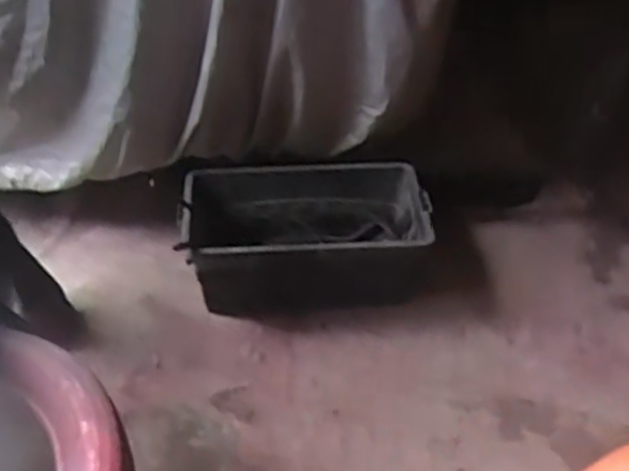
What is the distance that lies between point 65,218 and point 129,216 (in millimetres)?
205

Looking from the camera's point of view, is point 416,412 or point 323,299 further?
point 323,299

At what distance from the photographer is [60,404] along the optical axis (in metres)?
0.992

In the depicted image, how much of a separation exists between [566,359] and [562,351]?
0.072 ft

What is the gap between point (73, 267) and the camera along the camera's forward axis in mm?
1810

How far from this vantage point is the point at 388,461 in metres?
1.444

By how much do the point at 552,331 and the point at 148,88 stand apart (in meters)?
1.058

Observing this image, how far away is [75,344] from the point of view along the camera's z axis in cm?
160.3

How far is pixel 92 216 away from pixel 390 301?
2.763 ft

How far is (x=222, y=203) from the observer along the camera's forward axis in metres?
1.838

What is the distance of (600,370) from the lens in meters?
1.592

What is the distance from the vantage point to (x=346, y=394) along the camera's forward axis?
1566 millimetres

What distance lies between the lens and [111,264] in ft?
6.052

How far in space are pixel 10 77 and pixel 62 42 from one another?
0.484 ft

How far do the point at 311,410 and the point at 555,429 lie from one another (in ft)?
1.666

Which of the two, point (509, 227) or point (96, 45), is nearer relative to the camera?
point (96, 45)

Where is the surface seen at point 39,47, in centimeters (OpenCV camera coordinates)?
(-59.7, -40.7, 158.3)

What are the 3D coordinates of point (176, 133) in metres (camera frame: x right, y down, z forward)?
(-0.327, -0.242, 1.736)

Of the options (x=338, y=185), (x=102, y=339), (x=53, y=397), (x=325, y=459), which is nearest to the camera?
(x=53, y=397)

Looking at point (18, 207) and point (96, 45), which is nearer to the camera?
point (96, 45)

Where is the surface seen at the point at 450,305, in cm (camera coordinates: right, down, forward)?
(32.3, 16.7, 175.8)

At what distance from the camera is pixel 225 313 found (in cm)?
173.5

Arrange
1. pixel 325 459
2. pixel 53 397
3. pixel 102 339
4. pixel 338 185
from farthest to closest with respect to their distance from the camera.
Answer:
pixel 338 185, pixel 102 339, pixel 325 459, pixel 53 397
